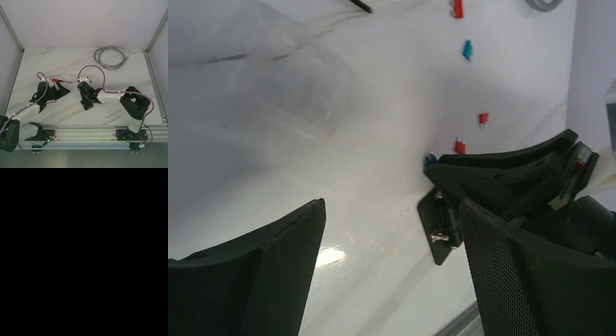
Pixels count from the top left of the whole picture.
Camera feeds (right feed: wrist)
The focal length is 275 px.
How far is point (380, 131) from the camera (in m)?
0.230
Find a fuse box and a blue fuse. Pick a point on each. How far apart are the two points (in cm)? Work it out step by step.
Fuse box: pixel (440, 227), depth ≈ 29.6 cm
Blue fuse: pixel (468, 49), depth ≈ 31.2 cm
Offset in the image plane ≈ 20.4 cm
Depth offset = 31.2 - 29.6 = 1.6 cm
Total distance = √(offset in the image plane² + depth offset²) = √(20.4² + 1.6²) = 20.5 cm
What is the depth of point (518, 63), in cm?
42.7
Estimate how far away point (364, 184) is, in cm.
22.3
